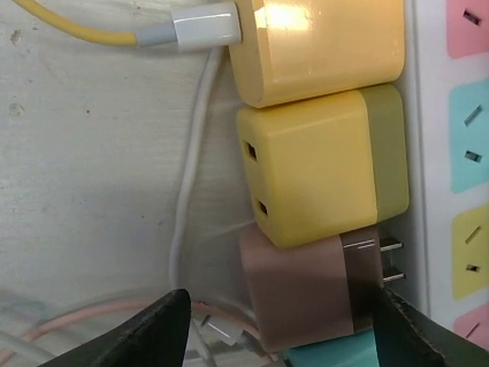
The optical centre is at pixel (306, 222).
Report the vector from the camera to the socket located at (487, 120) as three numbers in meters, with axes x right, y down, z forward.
[0.057, -0.032, 0.141]
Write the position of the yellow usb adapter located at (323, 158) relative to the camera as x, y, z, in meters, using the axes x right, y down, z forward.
[0.005, -0.018, 0.127]
